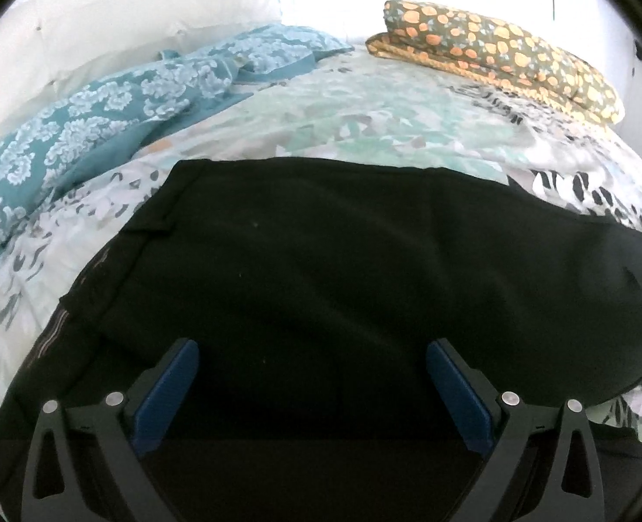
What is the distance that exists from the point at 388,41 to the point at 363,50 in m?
0.250

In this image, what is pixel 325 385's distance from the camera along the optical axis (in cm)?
9.5

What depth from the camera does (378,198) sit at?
0.562 feet

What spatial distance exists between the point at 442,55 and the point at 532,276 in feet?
2.939

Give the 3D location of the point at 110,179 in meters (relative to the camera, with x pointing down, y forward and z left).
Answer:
(-0.108, 0.258, 0.273)

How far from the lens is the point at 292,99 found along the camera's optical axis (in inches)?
15.01

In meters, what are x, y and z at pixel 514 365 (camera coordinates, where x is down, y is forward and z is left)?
(0.047, 0.092, -0.089)

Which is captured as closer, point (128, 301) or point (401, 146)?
point (128, 301)

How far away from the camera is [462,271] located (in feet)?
0.421

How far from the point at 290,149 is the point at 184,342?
21.8 centimetres

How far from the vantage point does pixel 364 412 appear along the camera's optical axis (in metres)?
0.090

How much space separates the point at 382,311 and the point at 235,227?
9.2cm

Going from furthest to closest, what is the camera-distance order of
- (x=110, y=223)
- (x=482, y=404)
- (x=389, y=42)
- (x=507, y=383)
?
(x=389, y=42), (x=110, y=223), (x=507, y=383), (x=482, y=404)

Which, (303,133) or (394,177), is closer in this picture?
(394,177)

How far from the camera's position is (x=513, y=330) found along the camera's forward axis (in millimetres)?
103

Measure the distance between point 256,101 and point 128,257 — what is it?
0.384 meters

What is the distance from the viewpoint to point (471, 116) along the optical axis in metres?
0.341

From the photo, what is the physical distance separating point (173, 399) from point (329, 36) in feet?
3.953

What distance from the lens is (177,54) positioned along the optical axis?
1.864 ft

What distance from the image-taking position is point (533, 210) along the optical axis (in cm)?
17.0

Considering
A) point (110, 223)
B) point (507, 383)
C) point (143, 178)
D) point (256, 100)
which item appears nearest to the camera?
point (507, 383)

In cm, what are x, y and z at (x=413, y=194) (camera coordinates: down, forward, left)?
(-4.6, 17.6, -6.5)

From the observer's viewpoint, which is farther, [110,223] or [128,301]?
[110,223]
